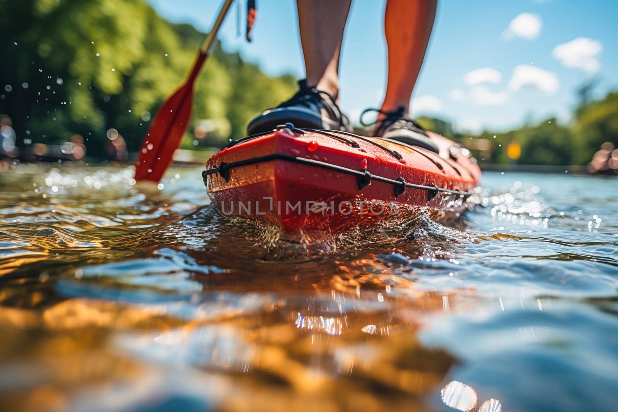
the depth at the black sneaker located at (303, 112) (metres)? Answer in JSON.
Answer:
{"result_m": 1.088}
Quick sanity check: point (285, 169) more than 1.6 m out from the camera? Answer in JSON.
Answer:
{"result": false}
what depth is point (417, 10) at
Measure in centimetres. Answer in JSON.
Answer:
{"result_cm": 136.3}
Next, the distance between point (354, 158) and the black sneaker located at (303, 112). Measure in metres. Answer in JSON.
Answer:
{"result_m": 0.250}
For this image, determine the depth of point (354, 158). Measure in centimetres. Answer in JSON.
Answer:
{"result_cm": 89.7}
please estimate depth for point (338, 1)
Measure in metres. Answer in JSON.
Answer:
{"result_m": 1.212}
